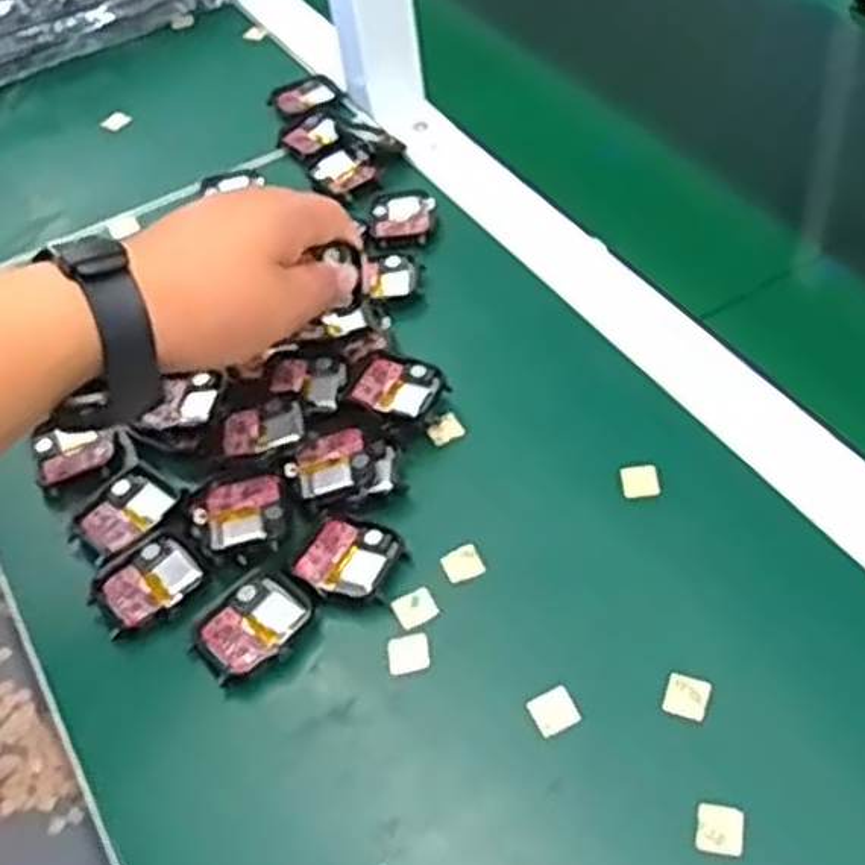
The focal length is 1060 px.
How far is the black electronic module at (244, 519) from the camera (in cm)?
46.5
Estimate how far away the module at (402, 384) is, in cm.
51.5
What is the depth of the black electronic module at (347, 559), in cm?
45.4
